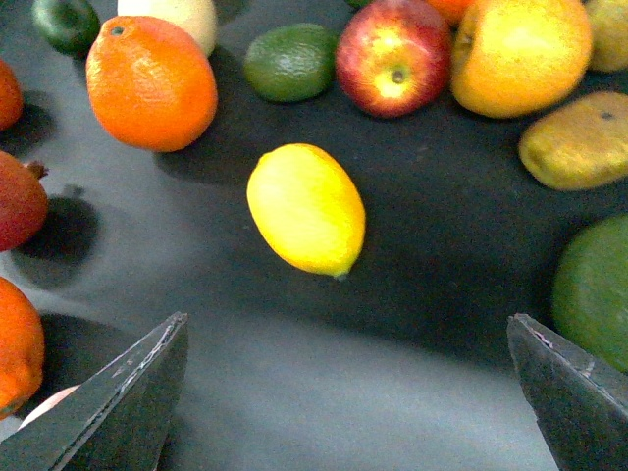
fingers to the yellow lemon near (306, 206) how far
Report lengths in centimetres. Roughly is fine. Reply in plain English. 13 centimetres, roughly.
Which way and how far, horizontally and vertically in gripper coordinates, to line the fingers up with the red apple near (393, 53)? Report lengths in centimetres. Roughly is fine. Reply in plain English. The gripper should go 5 centimetres right and 5 centimetres up.
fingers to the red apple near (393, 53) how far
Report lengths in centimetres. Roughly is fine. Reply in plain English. 22 centimetres, roughly.
